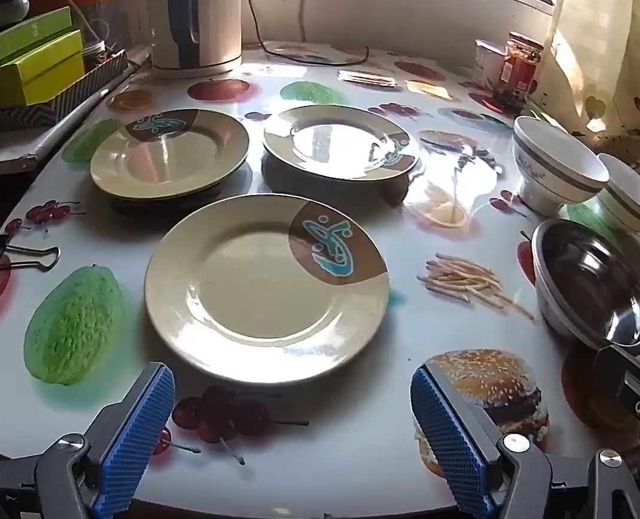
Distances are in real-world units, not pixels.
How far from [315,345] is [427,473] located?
9.3 centimetres

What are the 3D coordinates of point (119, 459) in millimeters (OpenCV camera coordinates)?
(-45, 45, 65)

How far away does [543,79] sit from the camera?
621 millimetres

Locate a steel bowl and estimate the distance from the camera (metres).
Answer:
(593,283), 0.253 metres

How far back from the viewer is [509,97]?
1.723 ft

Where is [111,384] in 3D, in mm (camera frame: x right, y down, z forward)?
(-114, 69, 169)

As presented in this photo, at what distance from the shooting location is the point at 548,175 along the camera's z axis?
0.892 ft

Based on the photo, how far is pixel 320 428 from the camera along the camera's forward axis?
0.558ft

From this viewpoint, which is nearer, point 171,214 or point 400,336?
point 400,336

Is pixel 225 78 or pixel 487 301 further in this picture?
pixel 225 78

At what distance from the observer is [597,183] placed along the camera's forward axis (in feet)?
0.833

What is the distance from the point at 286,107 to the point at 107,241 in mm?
264

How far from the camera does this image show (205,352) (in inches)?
7.06

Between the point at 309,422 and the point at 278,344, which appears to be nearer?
the point at 309,422

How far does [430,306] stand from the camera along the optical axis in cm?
23.1

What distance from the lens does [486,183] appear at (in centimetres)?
34.5

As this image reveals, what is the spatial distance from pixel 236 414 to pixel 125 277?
0.394ft

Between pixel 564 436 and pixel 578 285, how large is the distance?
0.139 metres

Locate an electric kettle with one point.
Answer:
(197,4)
